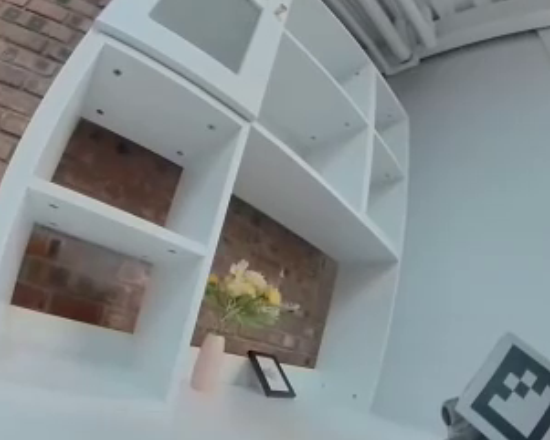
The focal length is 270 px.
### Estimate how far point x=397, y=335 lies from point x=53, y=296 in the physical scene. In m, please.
1.278 m

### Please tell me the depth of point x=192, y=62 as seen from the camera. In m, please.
0.426 m

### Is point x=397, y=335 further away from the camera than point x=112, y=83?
yes

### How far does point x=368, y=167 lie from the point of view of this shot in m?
0.830 m

